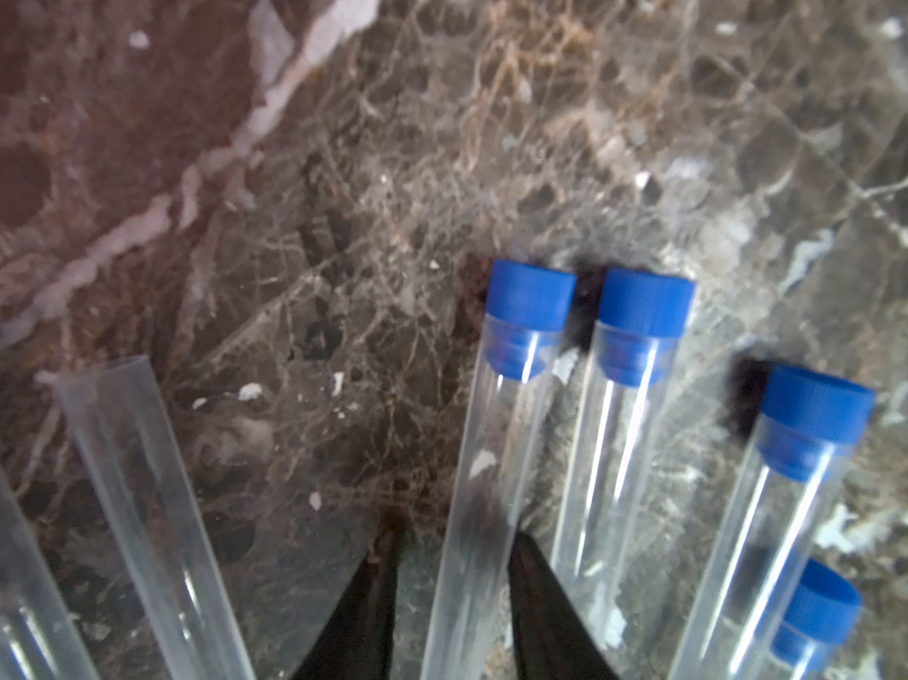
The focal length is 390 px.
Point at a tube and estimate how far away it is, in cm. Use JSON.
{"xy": [531, 292], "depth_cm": 7.1}
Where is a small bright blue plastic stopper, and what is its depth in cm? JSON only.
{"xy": [825, 605], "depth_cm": 8.3}
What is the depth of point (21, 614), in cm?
10.1
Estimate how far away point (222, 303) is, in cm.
8.3
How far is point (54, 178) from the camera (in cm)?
7.8
